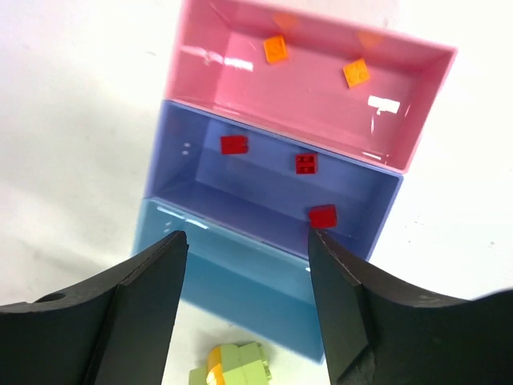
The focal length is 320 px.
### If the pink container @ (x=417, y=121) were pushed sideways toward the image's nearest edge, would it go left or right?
right

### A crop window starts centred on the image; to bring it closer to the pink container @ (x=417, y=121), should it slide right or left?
right

